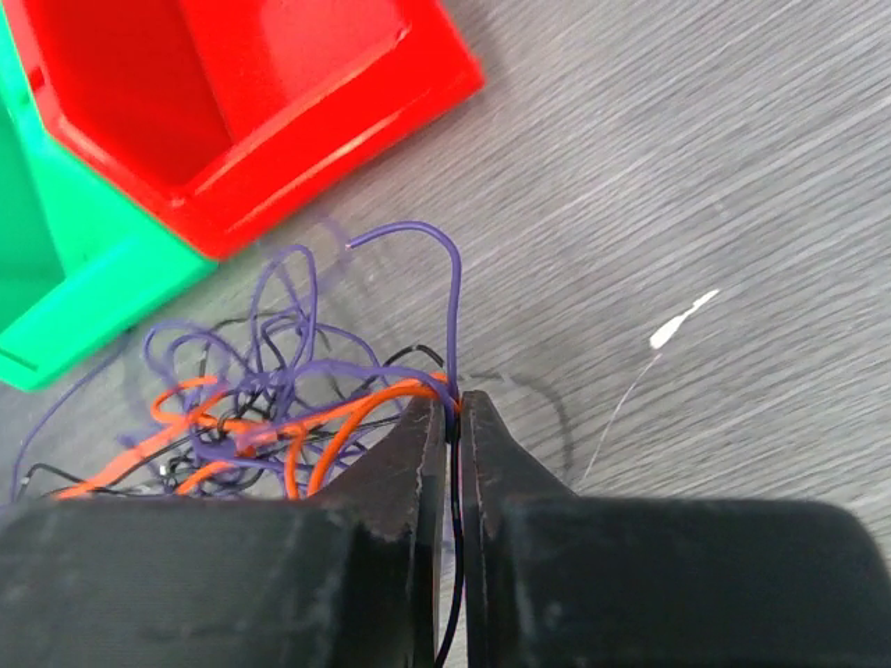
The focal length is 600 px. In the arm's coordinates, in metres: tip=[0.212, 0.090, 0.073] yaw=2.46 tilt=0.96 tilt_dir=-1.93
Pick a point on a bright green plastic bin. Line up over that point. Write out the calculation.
Bright green plastic bin: pixel (25, 263)
Where the gripper would land: (533, 385)
Offset right in the picture ≈ -0.241 m
Offset up in the picture ≈ 0.051 m
Picture right, in the arm's axes = (cos(yaw), sin(yaw)) = (cos(2.46), sin(2.46)) = (-0.777, 0.630)
Picture up, in the arm's axes = (-sin(yaw), cos(yaw)) = (-0.630, -0.777)
Move = offset right × picture right + offset up × picture up = -0.241 × (-0.777, 0.630) + 0.051 × (-0.630, -0.777) = (0.155, -0.191) m
Goal = tip + move = (0.212, 0.090) + (0.155, -0.191) = (0.367, -0.101) m
Length of the move = √(0.155² + (-0.191)²) = 0.246 m
Lined up already (within 0.02 m)? 0.246 ≥ 0.02, so no
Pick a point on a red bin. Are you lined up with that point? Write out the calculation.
Red bin: pixel (222, 100)
Where the gripper would land: (533, 385)
Offset right in the picture ≈ -0.137 m
Offset up in the picture ≈ 0.118 m
Picture right, in the arm's axes = (cos(yaw), sin(yaw)) = (cos(2.46), sin(2.46)) = (-0.777, 0.630)
Picture up, in the arm's axes = (-sin(yaw), cos(yaw)) = (-0.630, -0.777)
Move = offset right × picture right + offset up × picture up = -0.137 × (-0.777, 0.630) + 0.118 × (-0.630, -0.777) = (0.032, -0.178) m
Goal = tip + move = (0.212, 0.090) + (0.032, -0.178) = (0.244, -0.088) m
Length of the move = √(0.032² + (-0.178)²) = 0.181 m
Lined up (within 0.02 m)? 0.181 ≥ 0.02, so no
